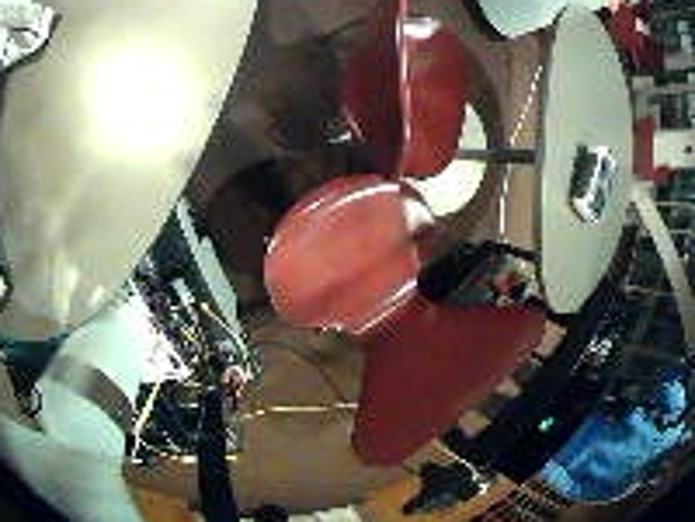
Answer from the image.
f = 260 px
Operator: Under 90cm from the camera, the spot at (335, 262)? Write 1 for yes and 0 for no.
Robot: 1
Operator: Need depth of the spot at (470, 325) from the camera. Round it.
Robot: 62cm
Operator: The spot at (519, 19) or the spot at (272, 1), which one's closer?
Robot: the spot at (272, 1)
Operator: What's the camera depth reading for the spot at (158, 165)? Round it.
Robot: 19cm
